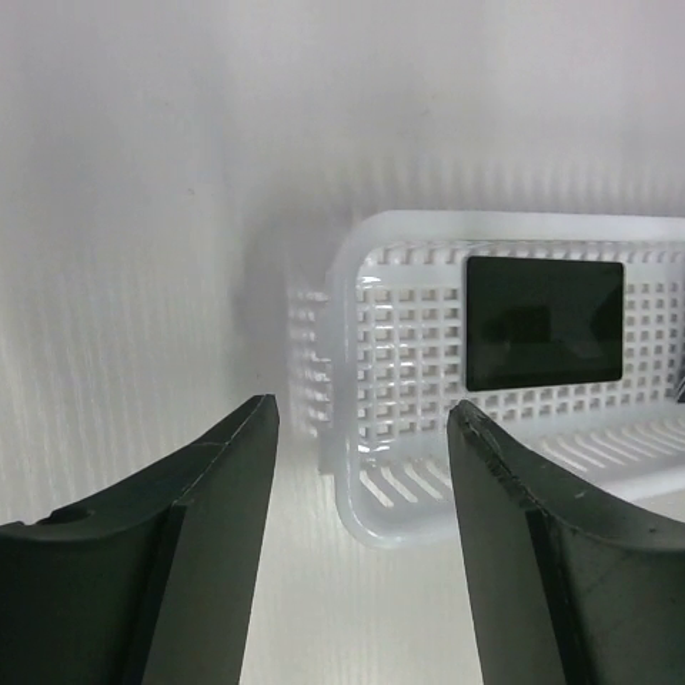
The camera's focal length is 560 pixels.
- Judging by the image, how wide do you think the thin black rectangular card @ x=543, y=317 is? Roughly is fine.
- 53 millimetres
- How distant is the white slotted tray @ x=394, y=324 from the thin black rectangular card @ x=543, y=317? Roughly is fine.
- 68 millimetres
